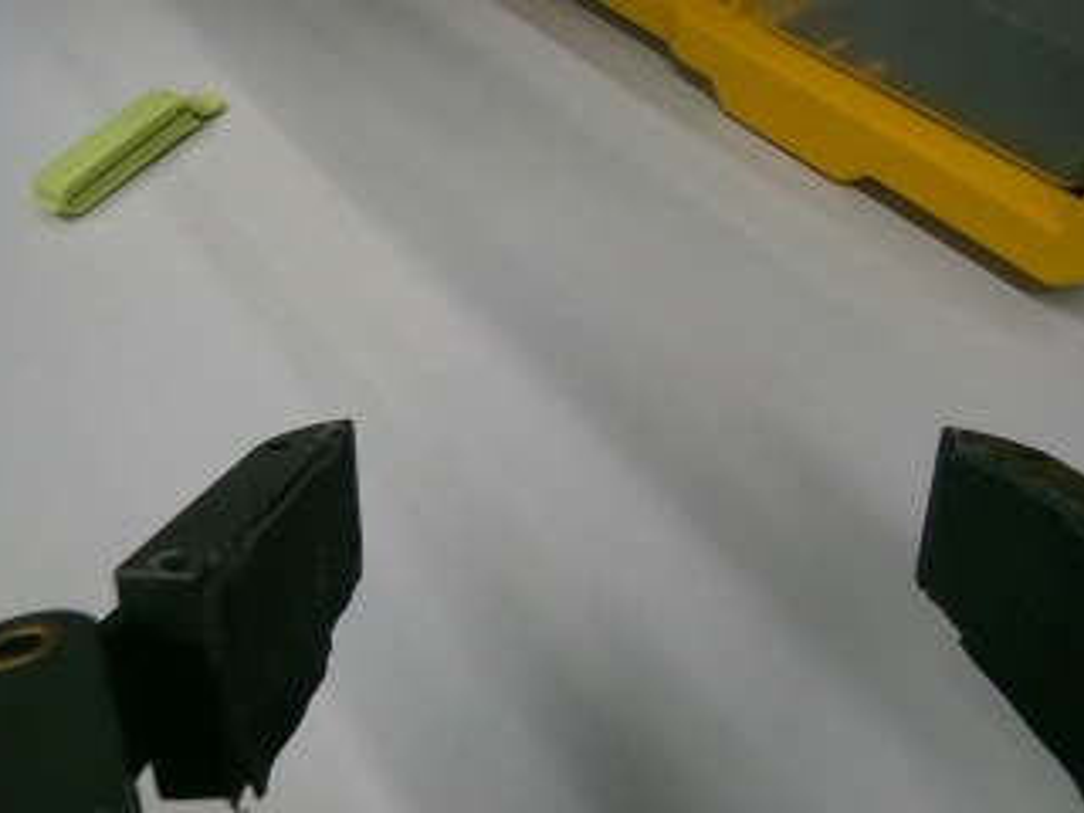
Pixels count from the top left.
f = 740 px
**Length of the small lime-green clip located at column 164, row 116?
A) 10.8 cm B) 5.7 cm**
B

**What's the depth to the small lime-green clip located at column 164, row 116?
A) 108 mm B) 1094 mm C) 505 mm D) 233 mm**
D

